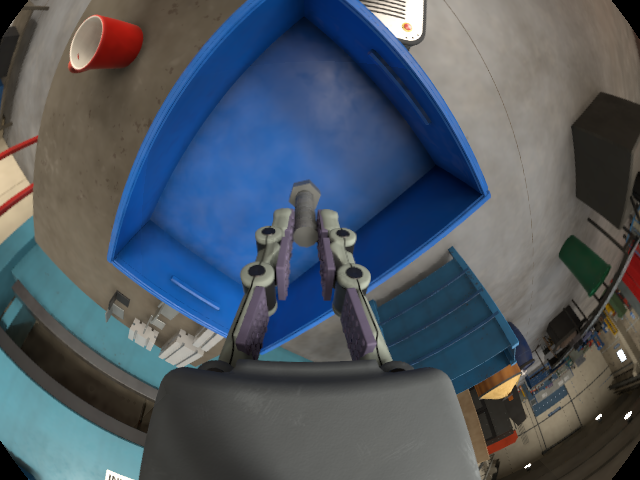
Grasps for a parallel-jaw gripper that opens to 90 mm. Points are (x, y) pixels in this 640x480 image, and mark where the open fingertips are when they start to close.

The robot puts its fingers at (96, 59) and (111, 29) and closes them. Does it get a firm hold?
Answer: No

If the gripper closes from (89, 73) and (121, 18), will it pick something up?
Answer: Yes

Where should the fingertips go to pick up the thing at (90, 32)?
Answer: [[91, 73], [112, 14]]

